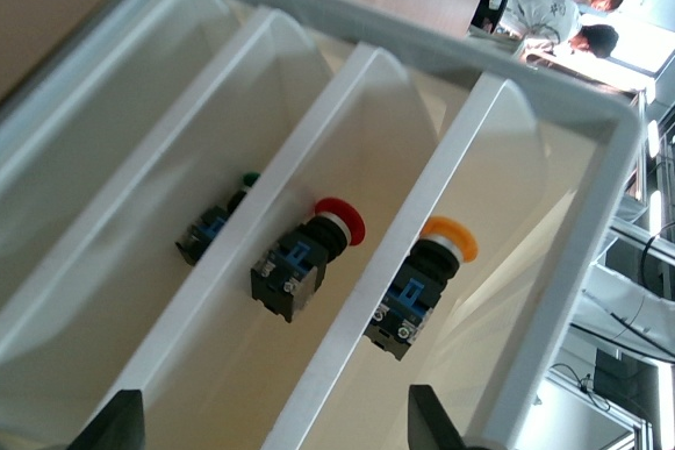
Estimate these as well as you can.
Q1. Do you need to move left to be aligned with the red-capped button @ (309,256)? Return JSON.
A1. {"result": false}

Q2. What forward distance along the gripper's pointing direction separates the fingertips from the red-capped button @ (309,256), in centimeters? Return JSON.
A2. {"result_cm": 6.2}

